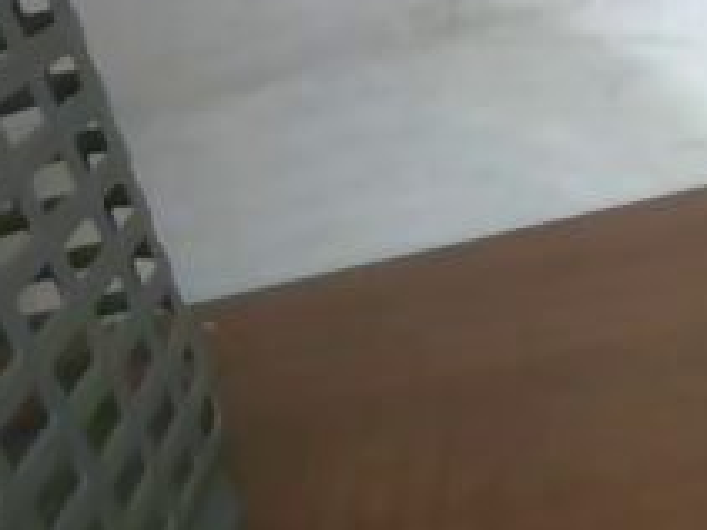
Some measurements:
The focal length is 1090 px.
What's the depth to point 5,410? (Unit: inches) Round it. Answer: 13 in
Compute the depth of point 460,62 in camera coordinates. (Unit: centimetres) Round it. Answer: 62 cm
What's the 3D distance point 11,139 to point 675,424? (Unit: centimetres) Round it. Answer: 26 cm
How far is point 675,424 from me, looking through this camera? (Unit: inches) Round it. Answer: 16 in
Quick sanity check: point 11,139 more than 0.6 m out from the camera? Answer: No
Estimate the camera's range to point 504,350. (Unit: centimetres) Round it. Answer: 53 cm
